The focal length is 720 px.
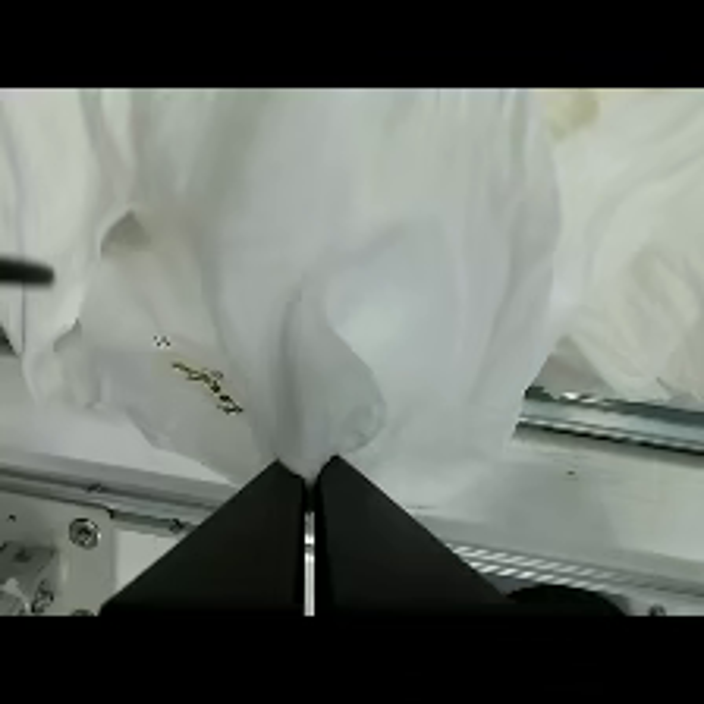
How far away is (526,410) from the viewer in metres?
0.394

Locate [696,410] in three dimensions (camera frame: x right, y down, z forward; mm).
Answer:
(205, 10, 380)

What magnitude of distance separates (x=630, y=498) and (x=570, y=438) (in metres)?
0.050

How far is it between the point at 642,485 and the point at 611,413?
48 mm

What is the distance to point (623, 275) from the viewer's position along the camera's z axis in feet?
0.982

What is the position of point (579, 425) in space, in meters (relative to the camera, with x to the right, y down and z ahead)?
(0.150, 0.019, 0.394)

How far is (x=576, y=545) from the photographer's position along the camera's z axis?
0.419 meters

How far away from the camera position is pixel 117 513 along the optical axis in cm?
45.8

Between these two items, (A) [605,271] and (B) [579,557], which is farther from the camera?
(B) [579,557]

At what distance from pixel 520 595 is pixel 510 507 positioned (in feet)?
0.184

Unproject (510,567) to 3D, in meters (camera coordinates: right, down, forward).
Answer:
(0.122, 0.105, 0.428)

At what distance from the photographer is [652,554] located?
0.414 m

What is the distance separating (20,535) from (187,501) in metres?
0.115

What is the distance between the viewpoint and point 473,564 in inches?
17.02

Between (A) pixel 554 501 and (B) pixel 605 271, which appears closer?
(B) pixel 605 271

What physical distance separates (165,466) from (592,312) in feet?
0.856

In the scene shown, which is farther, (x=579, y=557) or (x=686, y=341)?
(x=579, y=557)

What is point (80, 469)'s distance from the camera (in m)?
0.452

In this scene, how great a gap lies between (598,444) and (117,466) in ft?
0.926

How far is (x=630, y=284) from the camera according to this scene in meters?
0.301

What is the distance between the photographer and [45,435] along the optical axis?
44.6 cm
